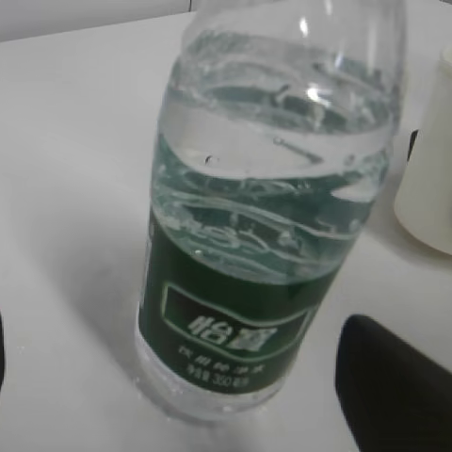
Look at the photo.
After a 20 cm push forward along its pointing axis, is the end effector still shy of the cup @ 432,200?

nope

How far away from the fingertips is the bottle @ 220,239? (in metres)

~0.032 m

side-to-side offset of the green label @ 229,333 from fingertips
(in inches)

right 0.5 in

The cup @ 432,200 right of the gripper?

yep

